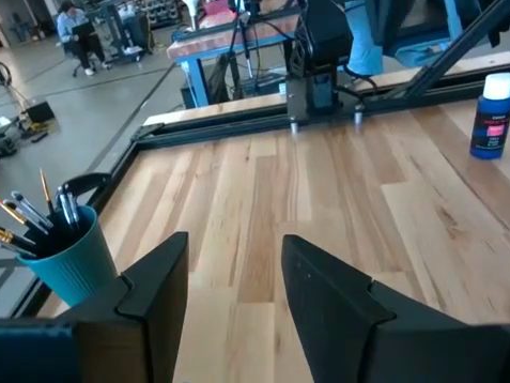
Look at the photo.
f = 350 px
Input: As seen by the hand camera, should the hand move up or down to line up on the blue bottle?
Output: Up, in the image.
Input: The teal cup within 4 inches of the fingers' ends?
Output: no
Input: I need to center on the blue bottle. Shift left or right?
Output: Right, as far as I can tell.
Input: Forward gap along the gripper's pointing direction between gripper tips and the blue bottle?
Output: Something like 12.0 inches.
